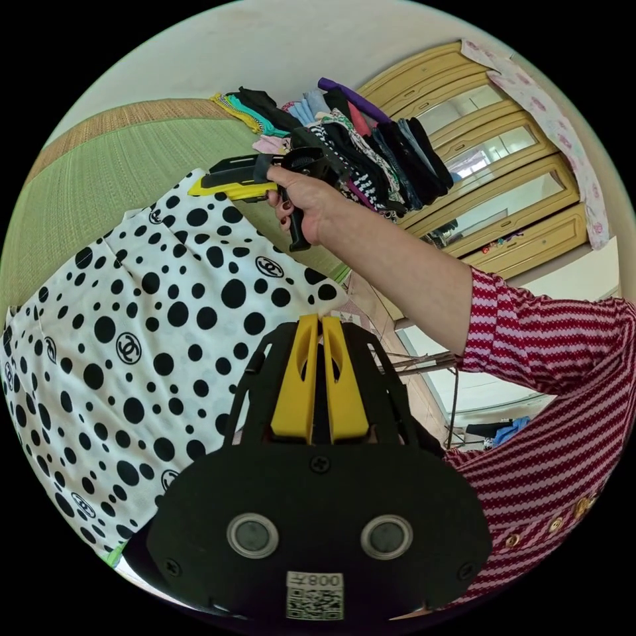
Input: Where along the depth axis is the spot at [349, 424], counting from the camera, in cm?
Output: 6
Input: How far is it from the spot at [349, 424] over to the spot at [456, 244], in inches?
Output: 75
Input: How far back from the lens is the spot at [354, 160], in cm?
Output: 48
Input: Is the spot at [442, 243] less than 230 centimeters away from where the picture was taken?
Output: yes
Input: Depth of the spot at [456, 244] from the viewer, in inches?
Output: 52
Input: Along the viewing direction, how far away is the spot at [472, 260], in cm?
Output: 132
